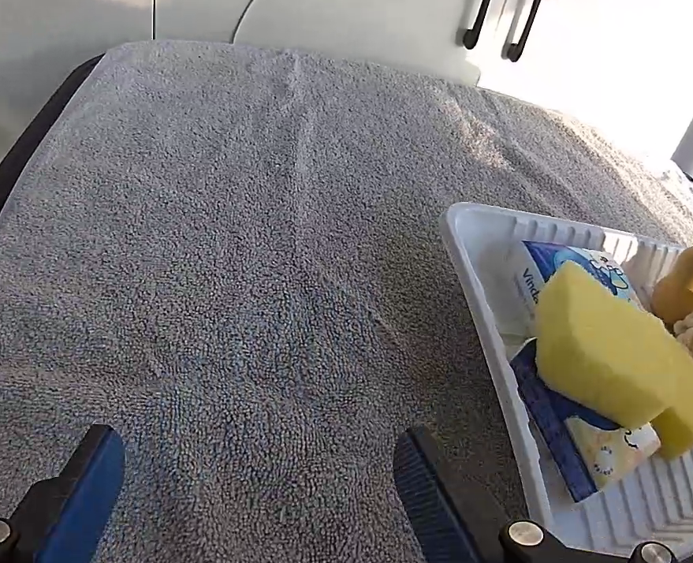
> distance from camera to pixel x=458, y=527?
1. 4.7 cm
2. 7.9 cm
2. 7.9 cm
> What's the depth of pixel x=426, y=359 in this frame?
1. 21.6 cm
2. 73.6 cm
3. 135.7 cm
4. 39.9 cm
1. 21.6 cm
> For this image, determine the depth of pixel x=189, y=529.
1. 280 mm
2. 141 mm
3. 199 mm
2. 141 mm
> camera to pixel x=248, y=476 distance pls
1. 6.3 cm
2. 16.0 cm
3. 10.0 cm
2. 16.0 cm
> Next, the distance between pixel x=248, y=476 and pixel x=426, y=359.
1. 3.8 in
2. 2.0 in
1. 3.8 in
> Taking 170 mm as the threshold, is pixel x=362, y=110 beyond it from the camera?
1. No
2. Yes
2. Yes
